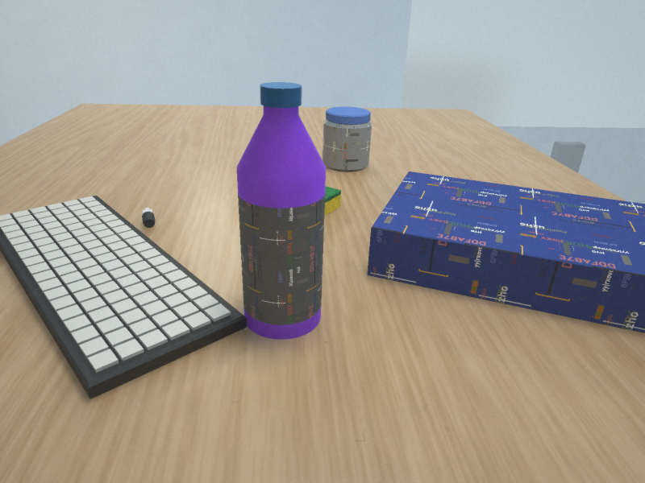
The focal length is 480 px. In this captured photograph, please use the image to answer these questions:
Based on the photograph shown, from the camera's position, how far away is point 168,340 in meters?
0.372

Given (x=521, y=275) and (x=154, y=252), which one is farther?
(x=154, y=252)

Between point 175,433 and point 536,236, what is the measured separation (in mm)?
368

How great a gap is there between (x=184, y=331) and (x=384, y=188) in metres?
0.439

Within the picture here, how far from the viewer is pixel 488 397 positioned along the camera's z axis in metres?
0.348

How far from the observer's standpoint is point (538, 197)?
56.3 centimetres

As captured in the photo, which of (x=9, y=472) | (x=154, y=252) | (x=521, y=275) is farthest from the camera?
(x=154, y=252)

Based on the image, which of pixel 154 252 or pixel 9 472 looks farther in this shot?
pixel 154 252

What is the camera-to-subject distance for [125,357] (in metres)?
0.350

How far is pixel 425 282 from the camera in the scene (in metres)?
0.478

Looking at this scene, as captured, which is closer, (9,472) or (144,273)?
(9,472)

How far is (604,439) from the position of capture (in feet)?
1.038

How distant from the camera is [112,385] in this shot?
0.340 m

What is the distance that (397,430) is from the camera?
31.8cm

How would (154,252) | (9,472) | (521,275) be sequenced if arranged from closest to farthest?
(9,472) → (521,275) → (154,252)

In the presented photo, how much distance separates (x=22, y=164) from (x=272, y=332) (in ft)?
2.072

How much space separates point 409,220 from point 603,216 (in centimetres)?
21.6

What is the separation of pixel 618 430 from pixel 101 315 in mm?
398

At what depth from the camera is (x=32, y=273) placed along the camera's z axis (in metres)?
0.450

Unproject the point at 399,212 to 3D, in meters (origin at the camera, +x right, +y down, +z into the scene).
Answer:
(0.083, -0.032, 0.510)

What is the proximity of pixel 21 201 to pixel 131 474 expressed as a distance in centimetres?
50.7

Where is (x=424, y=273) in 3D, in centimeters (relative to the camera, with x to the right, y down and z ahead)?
(10.2, 3.2, 47.4)

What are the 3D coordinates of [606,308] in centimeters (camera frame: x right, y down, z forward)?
(25.4, 6.0, 42.5)
